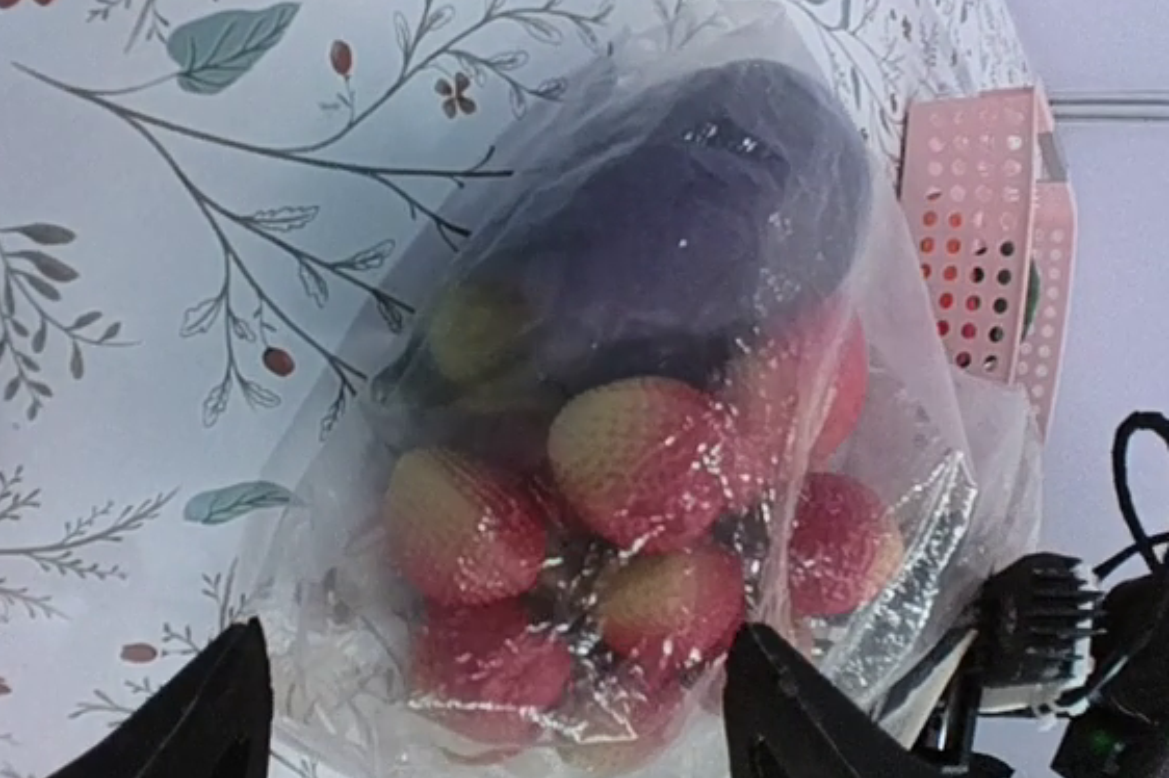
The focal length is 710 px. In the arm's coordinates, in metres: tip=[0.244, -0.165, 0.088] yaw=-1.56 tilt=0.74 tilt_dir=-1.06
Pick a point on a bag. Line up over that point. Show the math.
Bag: at (658, 423)
Where the gripper would land: (279, 494)
Offset right in the picture ≈ 0.044 m
Offset up in the picture ≈ 0.027 m
Picture right, in the arm's axes = (cos(yaw), sin(yaw)) = (cos(-1.56), sin(-1.56)) = (0.011, -1.000)
Picture up, in the arm's axes = (-sin(yaw), cos(yaw)) = (1.000, 0.011)
Move = offset right × picture right + offset up × picture up = 0.044 × (0.011, -1.000) + 0.027 × (1.000, 0.011) = (0.027, -0.044) m
Target = tip + move = (0.244, -0.165) + (0.027, -0.044) = (0.271, -0.209) m
Length of the move = √(0.027² + (-0.044)²) = 0.052 m
Lined up before moving (within 0.02 m)? 0.052 ≥ 0.02, so no
